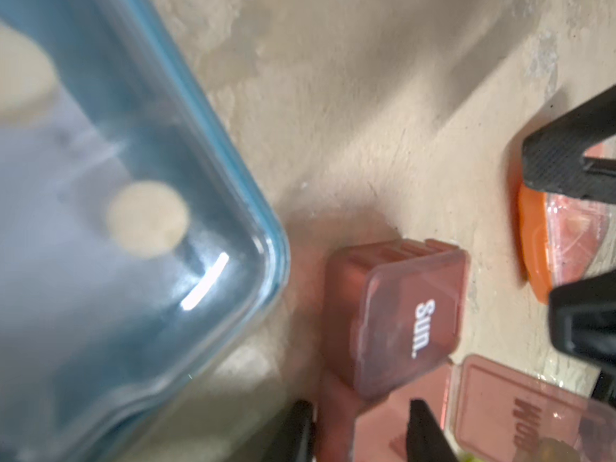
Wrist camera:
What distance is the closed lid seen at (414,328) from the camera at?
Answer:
8.8 cm
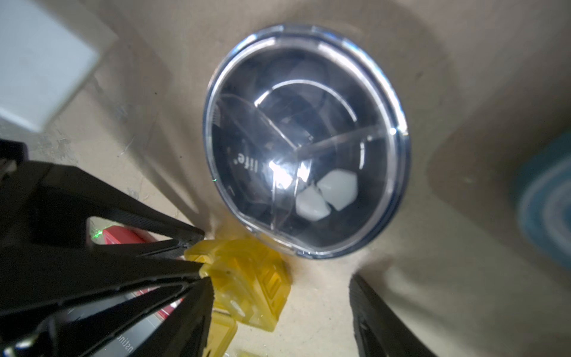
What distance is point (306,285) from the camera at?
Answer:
10.2 cm
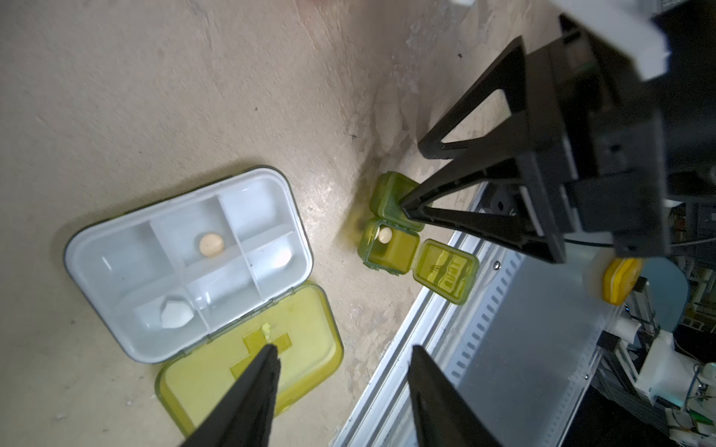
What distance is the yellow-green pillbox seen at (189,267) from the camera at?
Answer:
12.5 cm
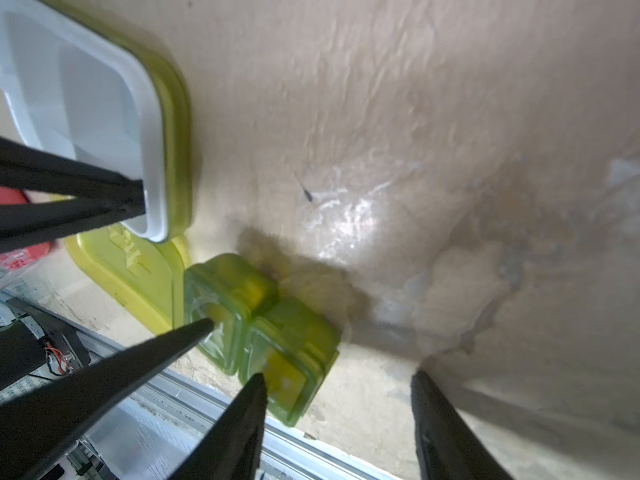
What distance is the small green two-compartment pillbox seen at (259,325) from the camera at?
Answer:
9.5 cm
